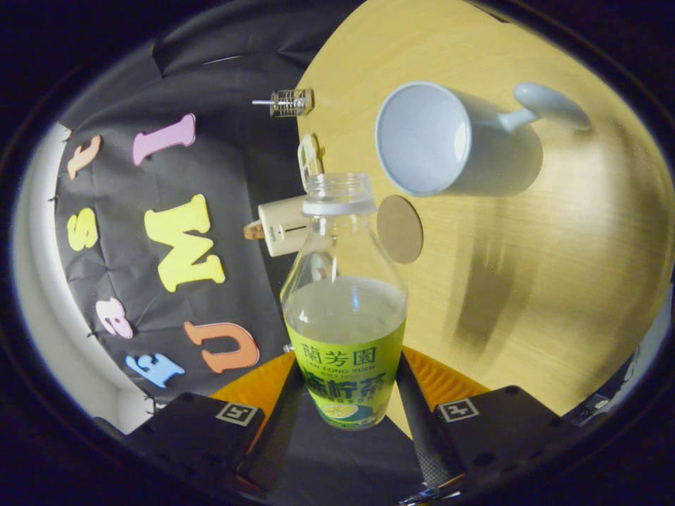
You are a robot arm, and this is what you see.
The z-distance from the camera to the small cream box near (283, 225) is 0.470 meters.
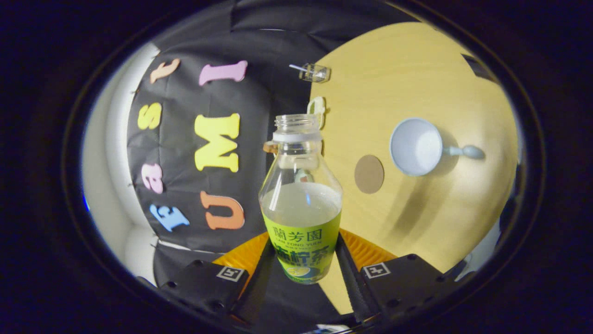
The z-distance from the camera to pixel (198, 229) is 0.832 meters.
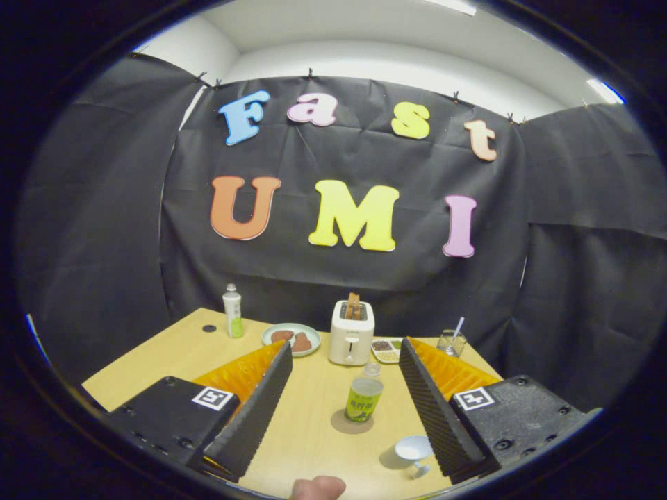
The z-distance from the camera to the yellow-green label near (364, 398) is 0.308 meters.
